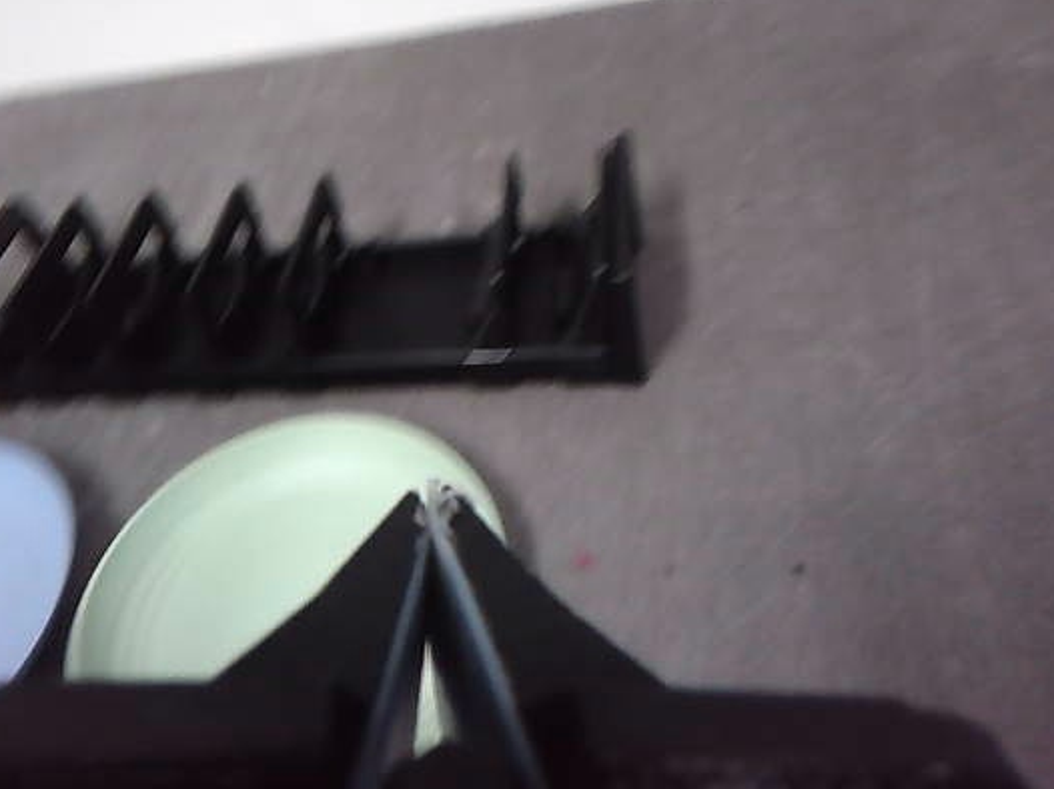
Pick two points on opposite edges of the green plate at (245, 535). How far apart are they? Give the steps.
True span ≈ 19.9 cm
Edges: (70, 631), (449, 448)
Span in pixels = √((449 − 70)² + (631 − 448)²) = 421 px
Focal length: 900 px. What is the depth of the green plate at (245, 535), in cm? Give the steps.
Depth = focal length × true span ÷ span in pixels = 900 × 19.9 ÷ 421 = 42.5 cm
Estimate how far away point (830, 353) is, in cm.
45.1
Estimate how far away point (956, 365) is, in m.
0.429
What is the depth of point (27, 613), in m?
0.453
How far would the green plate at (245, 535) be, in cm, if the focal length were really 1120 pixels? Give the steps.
Depth = focal length × true span ÷ span in pixels = 1120 × 19.9 ÷ 421 = 52.9 cm
